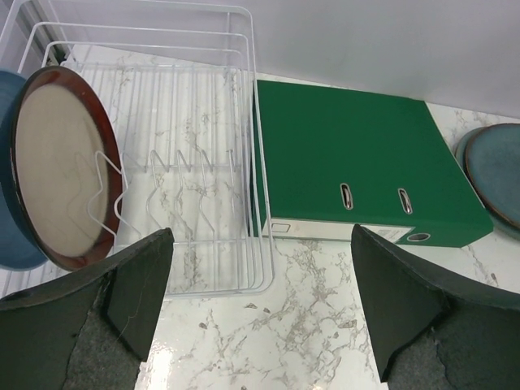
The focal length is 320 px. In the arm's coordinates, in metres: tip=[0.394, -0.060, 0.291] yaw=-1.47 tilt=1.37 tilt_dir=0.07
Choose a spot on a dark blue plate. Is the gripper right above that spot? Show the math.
Dark blue plate: pixel (20, 255)
Going straight down, the gripper lands at: (233, 314)
Offset right in the image ≈ -0.209 m
Offset up in the image ≈ 0.038 m
Image right, in the arm's axes = (cos(yaw), sin(yaw)) = (cos(-1.47), sin(-1.47)) = (0.101, -0.995)
Image up, in the arm's axes = (-sin(yaw), cos(yaw)) = (0.995, 0.101)
Move = offset right × image right + offset up × image up = -0.209 × (0.101, -0.995) + 0.038 × (0.995, 0.101) = (0.017, 0.212) m
Target = tip + move = (0.394, -0.060) + (0.017, 0.212) = (0.411, 0.152) m
Distance to move = √(0.017² + 0.212²) = 0.213 m
Lined up (within 0.02 m)? 0.213 ≥ 0.02, so no
